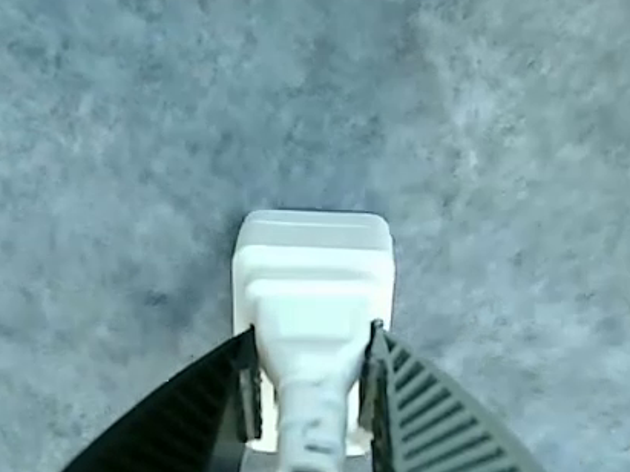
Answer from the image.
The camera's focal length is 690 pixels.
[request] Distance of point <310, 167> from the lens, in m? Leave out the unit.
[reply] 0.096
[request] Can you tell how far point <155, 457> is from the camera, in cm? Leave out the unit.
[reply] 9.5
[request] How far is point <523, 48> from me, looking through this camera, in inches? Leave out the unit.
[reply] 3.2
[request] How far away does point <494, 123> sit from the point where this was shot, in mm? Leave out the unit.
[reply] 87
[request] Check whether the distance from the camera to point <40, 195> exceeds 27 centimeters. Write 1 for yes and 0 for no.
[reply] 0
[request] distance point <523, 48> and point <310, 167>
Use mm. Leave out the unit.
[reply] 31
